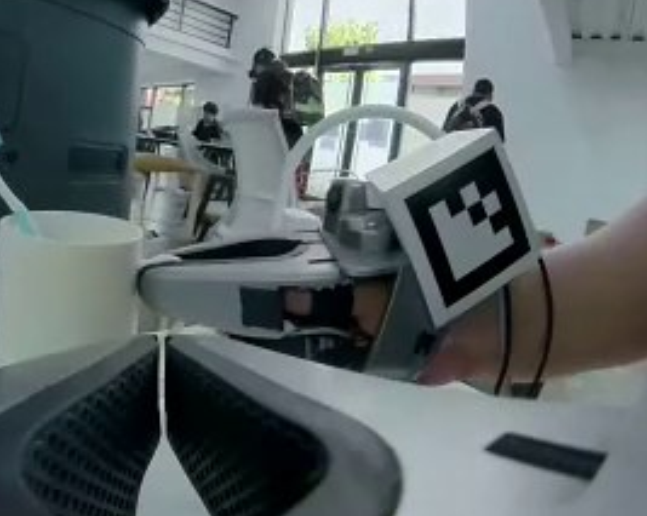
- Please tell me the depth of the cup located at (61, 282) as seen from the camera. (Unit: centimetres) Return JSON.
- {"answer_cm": 14.1}
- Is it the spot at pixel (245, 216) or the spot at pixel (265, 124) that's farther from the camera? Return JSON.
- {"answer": "spot at pixel (245, 216)"}
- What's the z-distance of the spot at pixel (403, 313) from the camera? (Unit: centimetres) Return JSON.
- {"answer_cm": 18.4}
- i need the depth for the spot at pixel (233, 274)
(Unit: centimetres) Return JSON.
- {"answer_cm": 17.5}
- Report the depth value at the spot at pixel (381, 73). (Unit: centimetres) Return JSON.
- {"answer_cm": 545.4}
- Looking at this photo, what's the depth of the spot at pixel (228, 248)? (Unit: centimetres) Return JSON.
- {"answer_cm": 22.6}
